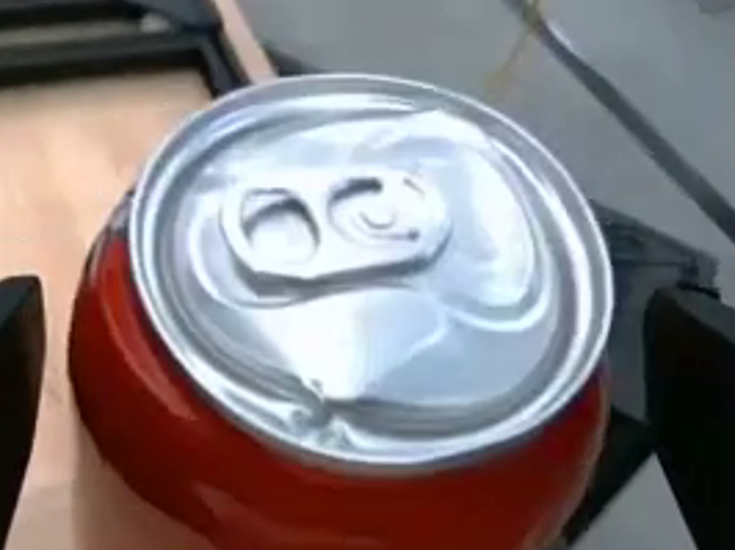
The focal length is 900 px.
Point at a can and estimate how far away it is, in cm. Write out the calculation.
Location: (346, 299)
Edge pixels: (70, 368), (600, 368)
Span in pixels = 600 - 70 = 530 px
Physical span ≈ 5.3 cm
Depth = focal length × physical span / span in pixels = 900 × 5.3 / 530 = 9.0 cm
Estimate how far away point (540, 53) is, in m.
2.12
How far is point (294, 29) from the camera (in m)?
2.04
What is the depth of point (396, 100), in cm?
10.7
